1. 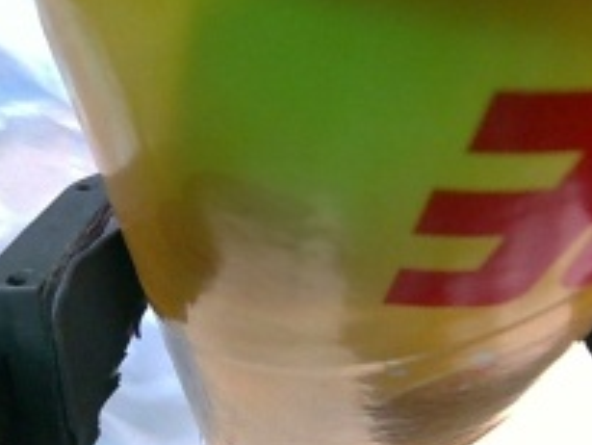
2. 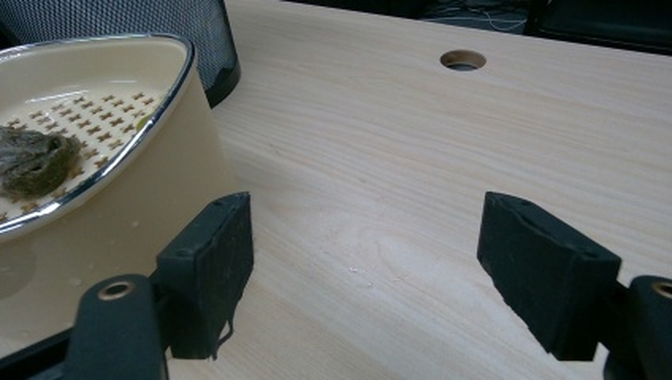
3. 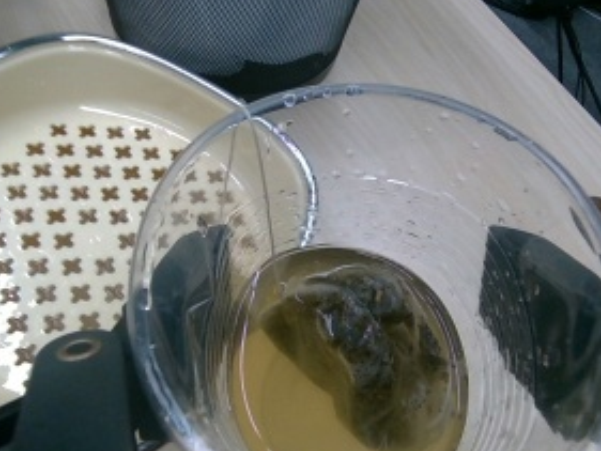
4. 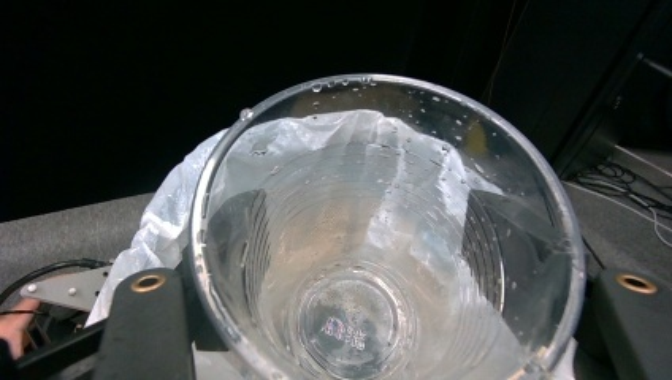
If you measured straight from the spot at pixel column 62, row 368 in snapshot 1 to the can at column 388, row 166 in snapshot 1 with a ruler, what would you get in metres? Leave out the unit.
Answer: 0.050
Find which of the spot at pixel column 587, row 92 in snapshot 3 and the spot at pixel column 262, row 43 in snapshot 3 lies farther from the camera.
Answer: spot at pixel column 587, row 92 in snapshot 3
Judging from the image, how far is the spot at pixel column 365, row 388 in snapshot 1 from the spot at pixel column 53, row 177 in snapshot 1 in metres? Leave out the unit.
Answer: 0.371
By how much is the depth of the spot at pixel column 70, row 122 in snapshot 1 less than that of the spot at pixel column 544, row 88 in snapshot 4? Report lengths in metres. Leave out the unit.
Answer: 0.974
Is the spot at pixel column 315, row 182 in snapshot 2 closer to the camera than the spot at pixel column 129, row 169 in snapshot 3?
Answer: no
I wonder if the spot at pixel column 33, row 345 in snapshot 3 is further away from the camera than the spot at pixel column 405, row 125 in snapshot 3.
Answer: yes
